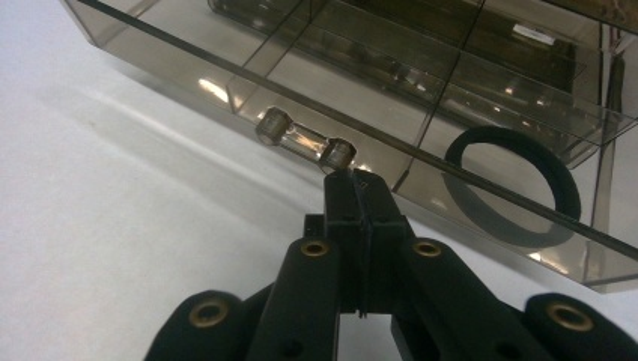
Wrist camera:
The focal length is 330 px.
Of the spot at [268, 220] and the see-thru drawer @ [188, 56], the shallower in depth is the see-thru drawer @ [188, 56].
